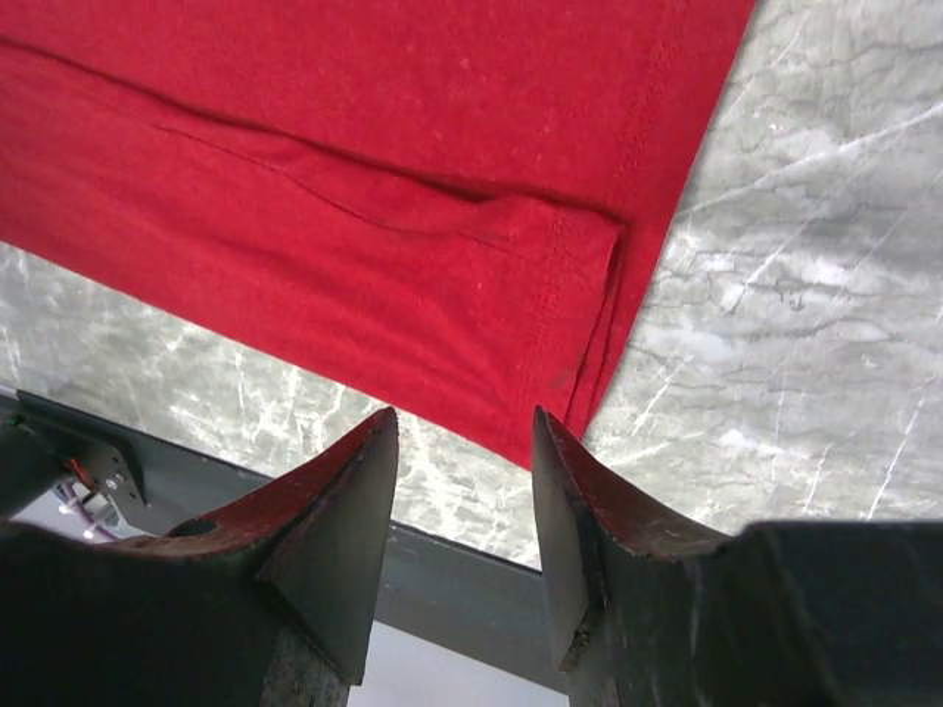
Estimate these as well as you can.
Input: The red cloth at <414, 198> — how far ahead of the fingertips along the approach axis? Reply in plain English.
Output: Estimated 10.9cm.
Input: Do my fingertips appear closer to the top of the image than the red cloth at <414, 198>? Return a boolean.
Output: False.
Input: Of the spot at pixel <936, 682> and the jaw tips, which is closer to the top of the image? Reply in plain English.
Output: The jaw tips are closer to the top edge than the spot at pixel <936, 682>.
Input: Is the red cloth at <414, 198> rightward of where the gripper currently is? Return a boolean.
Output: False
